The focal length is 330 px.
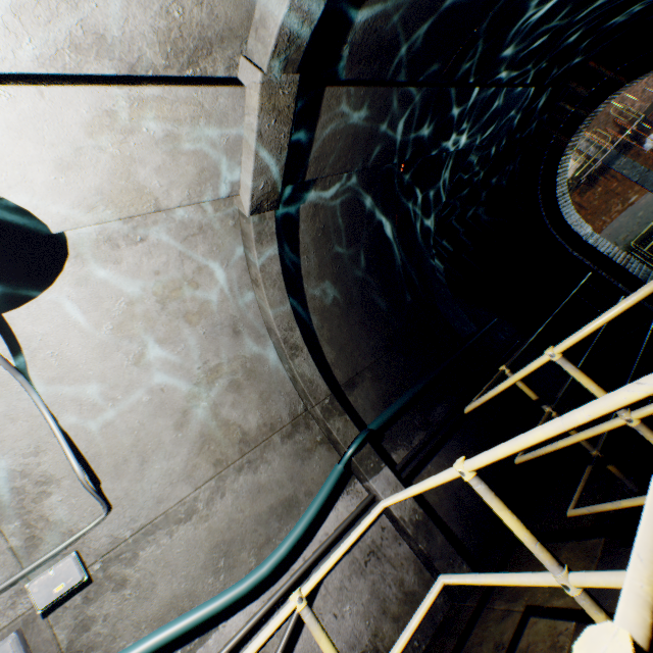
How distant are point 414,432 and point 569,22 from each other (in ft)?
17.6

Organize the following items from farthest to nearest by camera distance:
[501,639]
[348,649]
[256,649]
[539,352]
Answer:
[539,352] > [348,649] > [501,639] > [256,649]

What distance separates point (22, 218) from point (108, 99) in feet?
2.80

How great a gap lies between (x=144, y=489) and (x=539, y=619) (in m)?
3.09

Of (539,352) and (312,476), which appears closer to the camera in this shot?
(312,476)

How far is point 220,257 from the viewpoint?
3.12m

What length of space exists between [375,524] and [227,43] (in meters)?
4.10

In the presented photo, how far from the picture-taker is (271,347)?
3.65 m

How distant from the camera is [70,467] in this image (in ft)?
8.45

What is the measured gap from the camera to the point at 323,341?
4055 millimetres

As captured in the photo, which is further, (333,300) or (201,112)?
(333,300)

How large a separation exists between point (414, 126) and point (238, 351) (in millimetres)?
3229

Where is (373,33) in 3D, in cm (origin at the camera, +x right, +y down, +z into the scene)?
(37, -230, 256)

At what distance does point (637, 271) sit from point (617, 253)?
568mm

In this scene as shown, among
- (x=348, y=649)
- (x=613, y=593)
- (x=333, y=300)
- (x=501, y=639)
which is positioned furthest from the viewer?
(x=333, y=300)

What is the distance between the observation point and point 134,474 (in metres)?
2.79

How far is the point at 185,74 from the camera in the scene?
2014mm

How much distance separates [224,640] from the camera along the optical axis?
2.52 meters

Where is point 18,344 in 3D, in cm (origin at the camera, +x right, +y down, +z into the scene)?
(-217, 13, 230)

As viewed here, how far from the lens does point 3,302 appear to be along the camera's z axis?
7.11 ft

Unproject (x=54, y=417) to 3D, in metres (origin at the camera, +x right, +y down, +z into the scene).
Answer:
(-2.10, 0.71, 2.52)

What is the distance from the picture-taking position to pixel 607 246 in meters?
7.20

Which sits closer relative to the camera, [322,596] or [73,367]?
[73,367]
